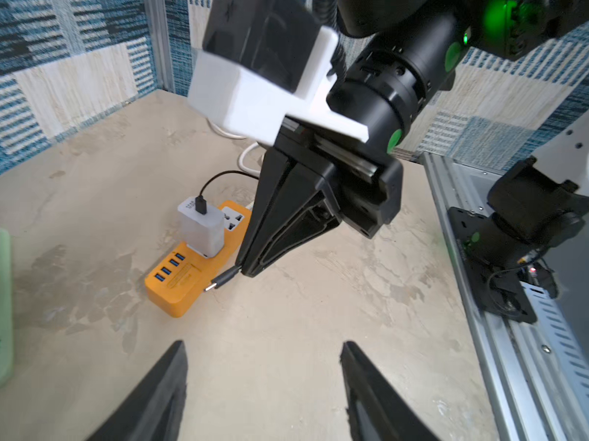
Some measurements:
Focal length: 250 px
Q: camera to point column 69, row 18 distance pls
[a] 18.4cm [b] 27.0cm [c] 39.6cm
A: [c] 39.6cm
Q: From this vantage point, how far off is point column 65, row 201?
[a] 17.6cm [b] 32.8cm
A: [b] 32.8cm
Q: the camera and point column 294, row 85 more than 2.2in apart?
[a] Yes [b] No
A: [a] Yes
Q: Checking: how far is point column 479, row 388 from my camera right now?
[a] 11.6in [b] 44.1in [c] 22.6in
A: [a] 11.6in
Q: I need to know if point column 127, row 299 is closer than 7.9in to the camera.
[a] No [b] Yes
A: [a] No
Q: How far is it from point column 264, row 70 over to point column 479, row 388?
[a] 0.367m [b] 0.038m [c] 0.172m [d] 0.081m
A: [a] 0.367m
